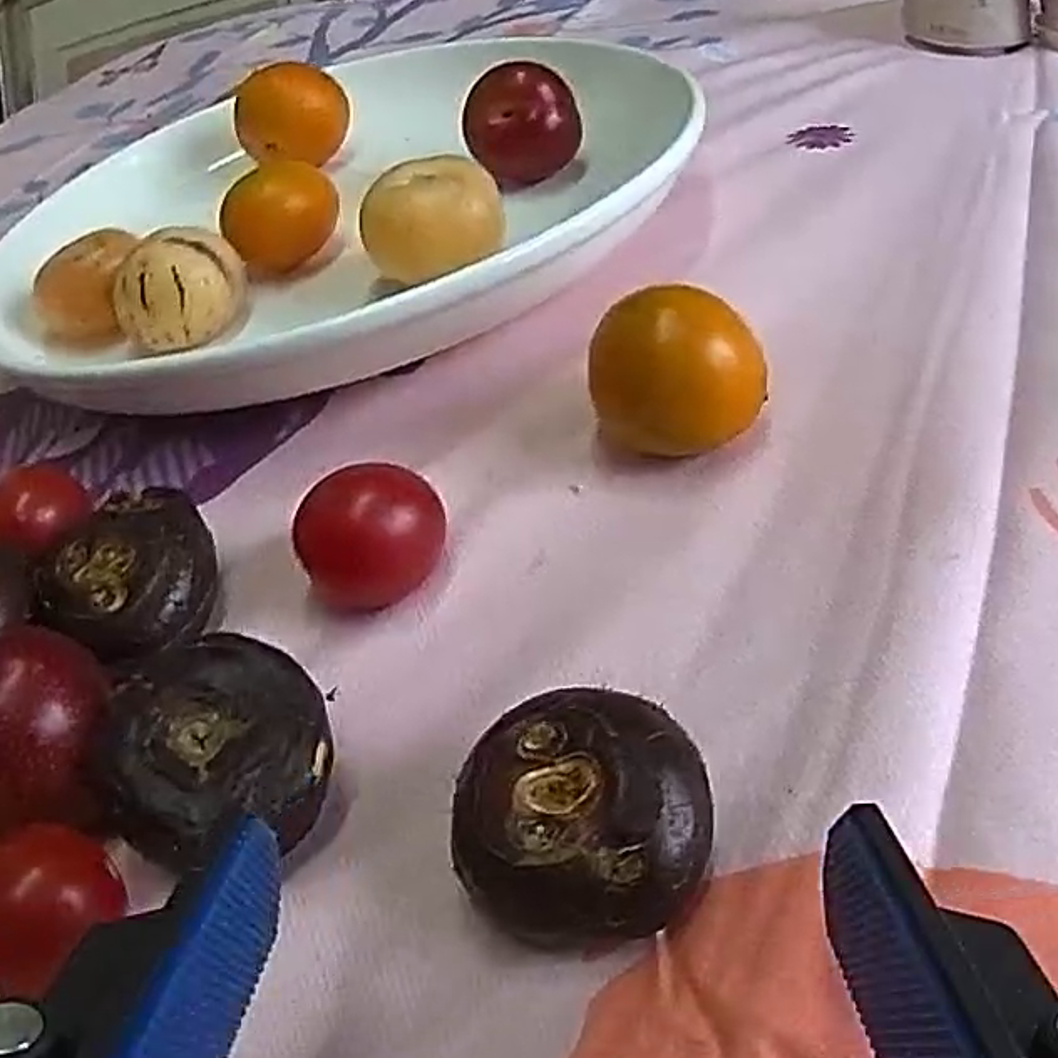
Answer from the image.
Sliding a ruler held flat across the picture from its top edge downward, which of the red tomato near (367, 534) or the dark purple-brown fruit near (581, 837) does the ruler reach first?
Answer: The red tomato.
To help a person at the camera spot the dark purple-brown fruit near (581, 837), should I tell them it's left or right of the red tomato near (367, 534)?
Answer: Right.
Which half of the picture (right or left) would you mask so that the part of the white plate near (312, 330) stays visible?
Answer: Right.
